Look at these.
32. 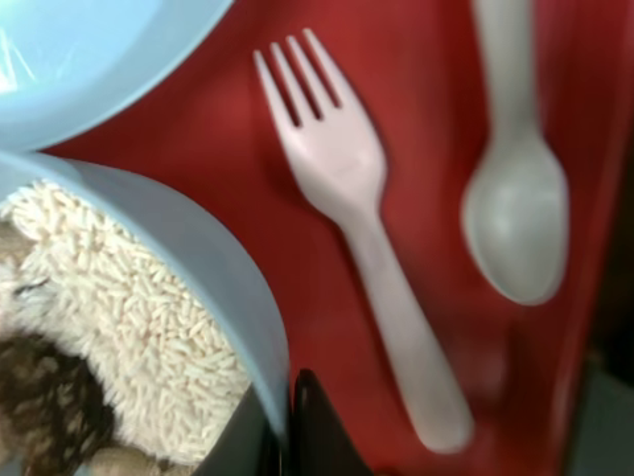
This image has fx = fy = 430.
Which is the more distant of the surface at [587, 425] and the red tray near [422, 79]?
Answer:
the surface at [587, 425]
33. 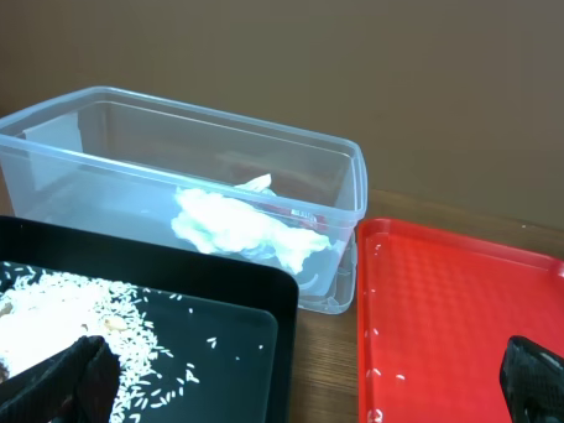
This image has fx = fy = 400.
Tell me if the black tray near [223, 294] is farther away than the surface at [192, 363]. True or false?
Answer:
true
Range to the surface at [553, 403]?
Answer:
7.1 centimetres
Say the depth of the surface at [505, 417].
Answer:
28.8 centimetres
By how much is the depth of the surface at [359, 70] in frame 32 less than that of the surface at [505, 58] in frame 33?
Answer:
39.1 centimetres
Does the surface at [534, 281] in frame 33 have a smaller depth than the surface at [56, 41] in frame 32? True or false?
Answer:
false
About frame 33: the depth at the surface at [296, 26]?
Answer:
53.1 centimetres
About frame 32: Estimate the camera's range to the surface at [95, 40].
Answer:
10.0 centimetres
